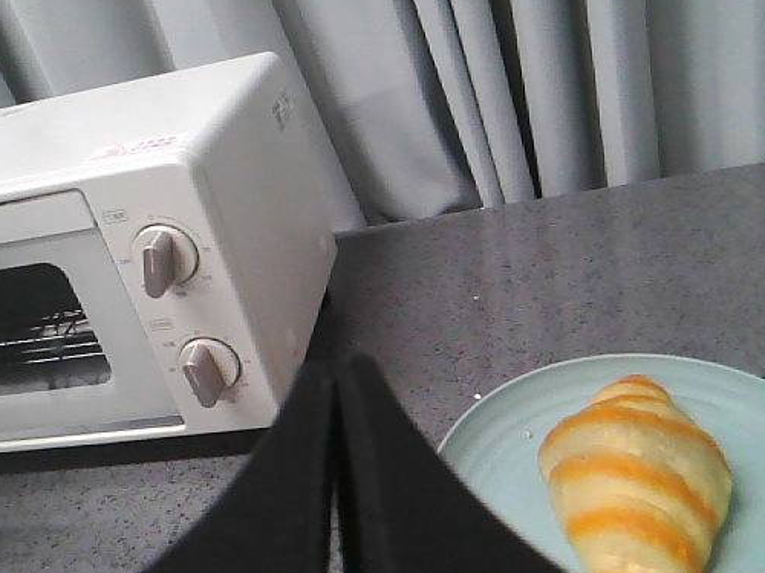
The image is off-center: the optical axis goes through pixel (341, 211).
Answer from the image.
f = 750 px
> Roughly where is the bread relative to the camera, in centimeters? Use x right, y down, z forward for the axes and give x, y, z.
(13.0, 11.7, 32.9)
